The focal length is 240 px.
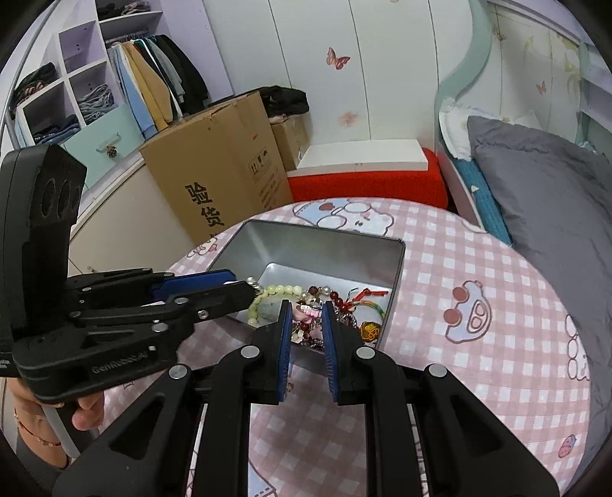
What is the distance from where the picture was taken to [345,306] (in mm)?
200

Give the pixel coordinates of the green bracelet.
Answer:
(283, 289)

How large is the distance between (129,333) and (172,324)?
0.021 meters

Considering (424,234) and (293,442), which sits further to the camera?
(424,234)

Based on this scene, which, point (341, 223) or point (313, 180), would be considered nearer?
point (341, 223)

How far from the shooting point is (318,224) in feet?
0.944

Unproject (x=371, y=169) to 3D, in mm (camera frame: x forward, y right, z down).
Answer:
(1021, 307, -367)

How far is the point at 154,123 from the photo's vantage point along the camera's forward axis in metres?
0.798

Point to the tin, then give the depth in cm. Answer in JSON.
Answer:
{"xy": [318, 245], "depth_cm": 20.1}

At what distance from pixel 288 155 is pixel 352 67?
590mm

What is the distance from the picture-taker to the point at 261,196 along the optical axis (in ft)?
2.800

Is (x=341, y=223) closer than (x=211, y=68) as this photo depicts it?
Yes

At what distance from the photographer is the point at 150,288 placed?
0.435 ft

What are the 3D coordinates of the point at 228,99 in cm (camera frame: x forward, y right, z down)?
(111.7, -44.1, -86.7)

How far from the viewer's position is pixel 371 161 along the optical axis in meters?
1.016

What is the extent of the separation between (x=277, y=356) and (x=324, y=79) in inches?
51.75

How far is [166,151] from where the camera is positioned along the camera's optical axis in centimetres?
69.8

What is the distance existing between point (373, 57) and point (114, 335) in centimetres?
132.4

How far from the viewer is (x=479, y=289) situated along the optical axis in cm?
17.8
